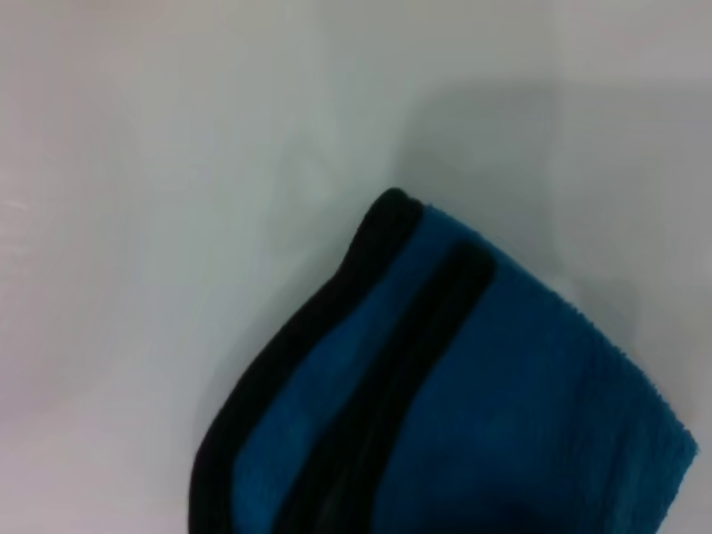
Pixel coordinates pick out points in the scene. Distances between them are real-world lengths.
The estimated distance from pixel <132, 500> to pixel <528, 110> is 16 centimetres.
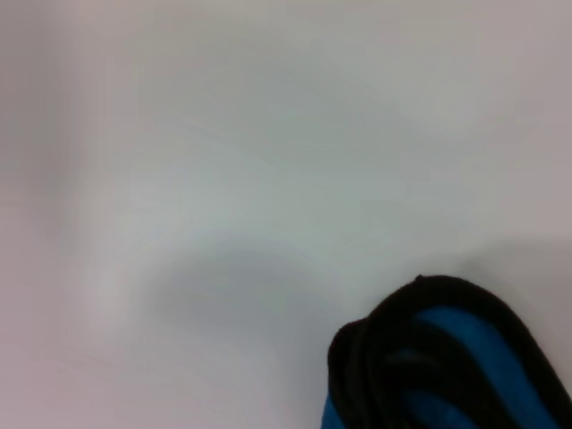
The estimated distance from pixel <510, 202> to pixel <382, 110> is 6 centimetres.
